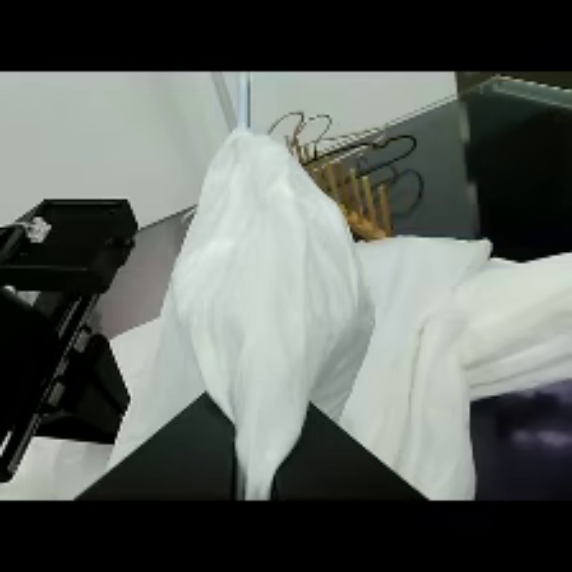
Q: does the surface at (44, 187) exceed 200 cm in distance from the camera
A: No
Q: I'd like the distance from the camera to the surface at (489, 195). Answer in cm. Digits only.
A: 84.9
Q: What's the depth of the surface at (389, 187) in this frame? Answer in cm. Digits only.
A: 95.9
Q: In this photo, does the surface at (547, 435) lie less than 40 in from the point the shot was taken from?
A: Yes
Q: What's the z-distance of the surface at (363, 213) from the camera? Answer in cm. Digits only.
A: 88.3
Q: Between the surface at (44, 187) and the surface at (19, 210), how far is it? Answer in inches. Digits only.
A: 2.5
